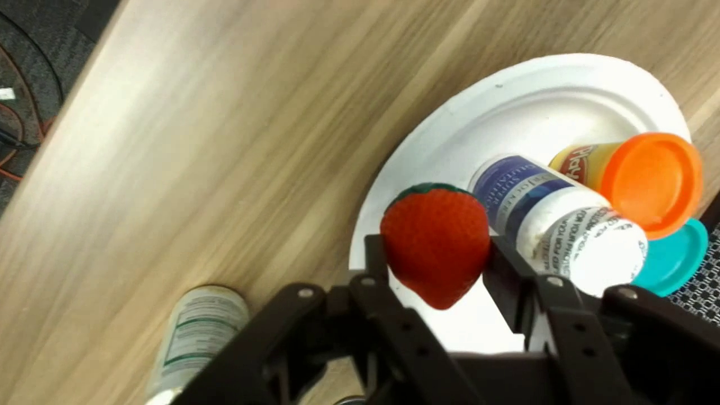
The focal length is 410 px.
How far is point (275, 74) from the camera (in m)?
0.19
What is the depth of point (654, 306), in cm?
11.2
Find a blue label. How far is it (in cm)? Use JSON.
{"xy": [512, 189], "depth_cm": 20.1}
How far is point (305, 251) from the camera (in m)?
0.23
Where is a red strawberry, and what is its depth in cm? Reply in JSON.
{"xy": [436, 239], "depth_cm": 14.9}
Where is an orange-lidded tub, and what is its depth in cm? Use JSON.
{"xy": [652, 183], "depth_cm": 19.7}
